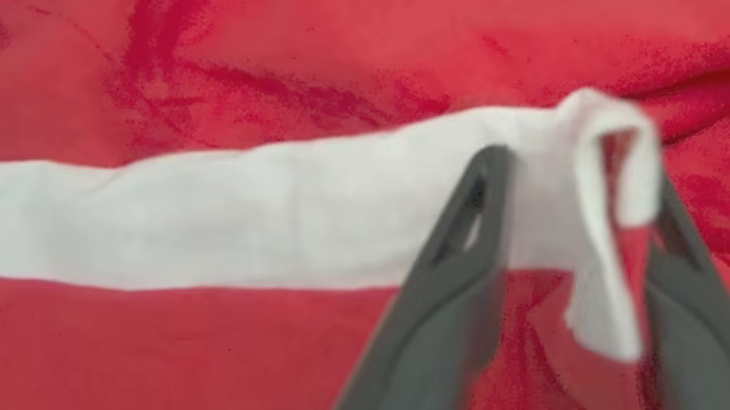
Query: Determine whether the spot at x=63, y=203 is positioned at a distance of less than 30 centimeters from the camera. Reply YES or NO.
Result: YES
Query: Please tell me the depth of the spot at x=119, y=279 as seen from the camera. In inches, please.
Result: I'd say 5.6 inches.
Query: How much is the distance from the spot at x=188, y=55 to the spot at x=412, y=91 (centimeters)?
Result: It comes to 5.4 centimeters.
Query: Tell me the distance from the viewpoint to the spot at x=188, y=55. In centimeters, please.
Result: Estimated at 15.7 centimeters.
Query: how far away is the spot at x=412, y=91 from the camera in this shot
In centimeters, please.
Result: That's 12.9 centimeters.
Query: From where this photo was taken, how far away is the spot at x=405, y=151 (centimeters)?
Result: 11.9 centimeters, roughly.
